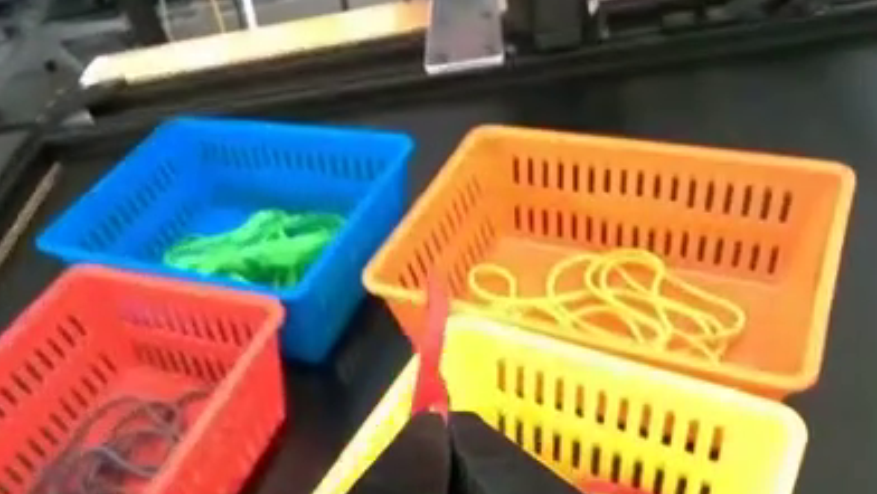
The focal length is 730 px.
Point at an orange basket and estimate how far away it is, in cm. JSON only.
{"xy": [538, 197], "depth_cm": 33.5}
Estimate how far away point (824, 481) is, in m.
0.239
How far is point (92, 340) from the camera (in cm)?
32.5
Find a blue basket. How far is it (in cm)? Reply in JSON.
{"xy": [213, 171], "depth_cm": 40.8}
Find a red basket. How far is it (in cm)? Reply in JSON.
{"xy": [119, 334], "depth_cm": 33.1}
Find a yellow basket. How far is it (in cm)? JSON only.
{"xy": [627, 423], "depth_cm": 22.9}
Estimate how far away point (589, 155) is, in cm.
31.1
